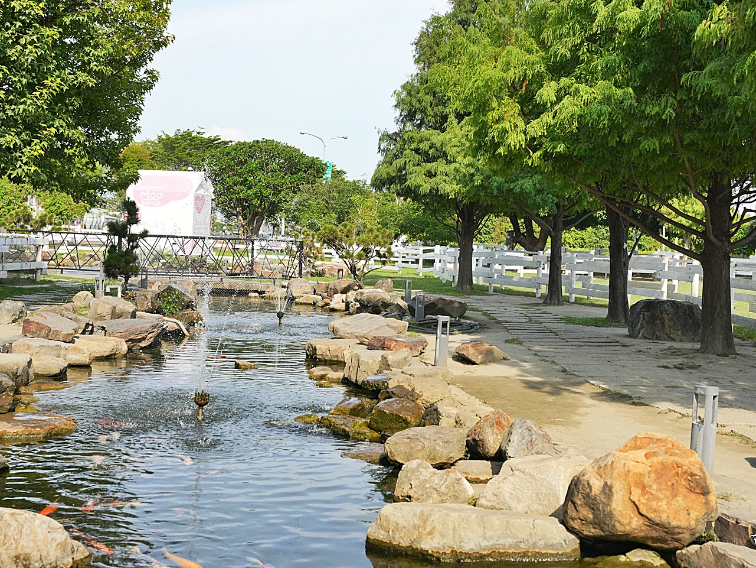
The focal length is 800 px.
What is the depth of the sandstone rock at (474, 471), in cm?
752.0
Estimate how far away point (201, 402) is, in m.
10.016
